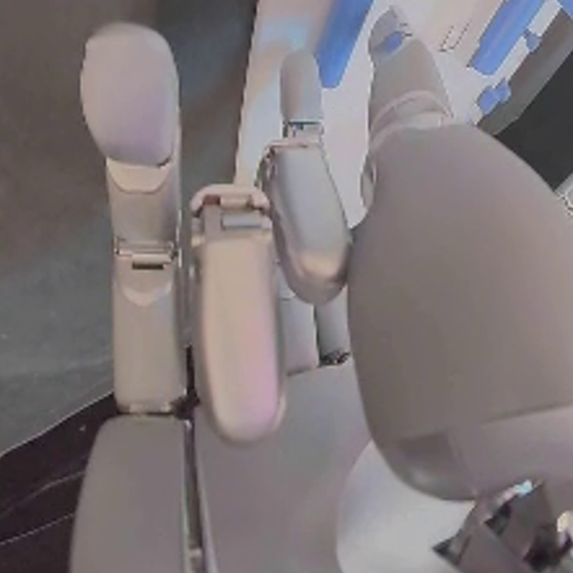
farther target (the spot at pixel (348, 14), the spot at pixel (351, 79)):
the spot at pixel (351, 79)
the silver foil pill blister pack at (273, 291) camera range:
not found
the spot at pixel (97, 315) distance from viewpoint:
227 millimetres
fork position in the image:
not in view
the blue block at (509, 24) distance from the spot at pixel (553, 92):
675 millimetres
